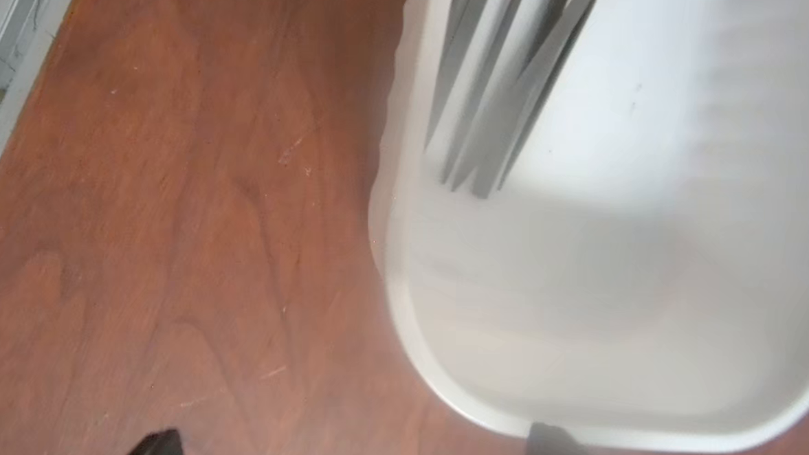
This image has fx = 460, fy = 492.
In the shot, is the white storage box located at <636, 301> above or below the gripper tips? above
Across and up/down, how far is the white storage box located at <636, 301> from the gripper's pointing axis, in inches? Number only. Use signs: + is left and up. [-4.9, -2.2]
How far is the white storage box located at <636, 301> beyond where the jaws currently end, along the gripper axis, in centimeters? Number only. 10.1
